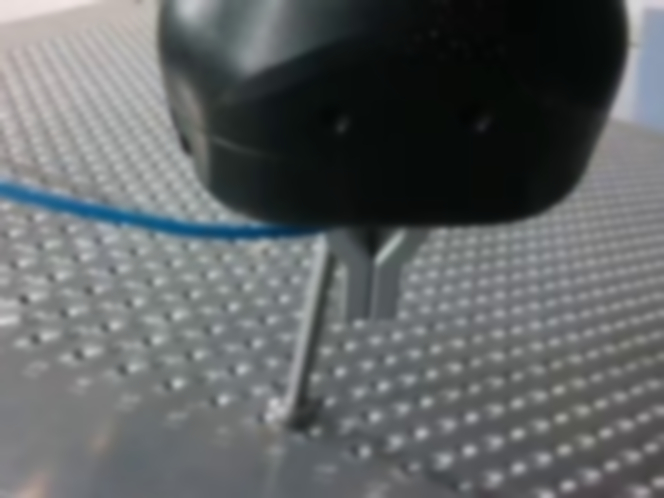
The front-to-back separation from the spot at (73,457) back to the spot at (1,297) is 63mm.
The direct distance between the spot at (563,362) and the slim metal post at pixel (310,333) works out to 158mm.
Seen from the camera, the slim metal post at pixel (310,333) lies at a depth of 233mm.
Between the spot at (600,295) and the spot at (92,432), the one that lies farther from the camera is the spot at (600,295).
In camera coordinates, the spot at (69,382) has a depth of 243mm.
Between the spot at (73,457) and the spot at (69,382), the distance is 37mm.
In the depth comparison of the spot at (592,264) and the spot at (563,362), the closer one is the spot at (563,362).
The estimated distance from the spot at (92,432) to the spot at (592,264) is 336mm.
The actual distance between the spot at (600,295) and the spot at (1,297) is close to 334mm.
